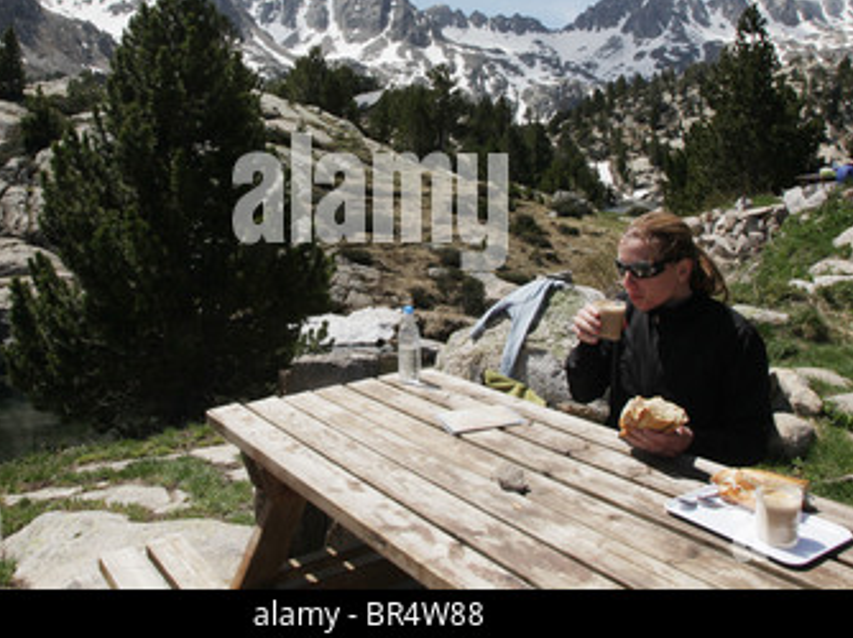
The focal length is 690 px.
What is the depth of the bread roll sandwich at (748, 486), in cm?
227.9
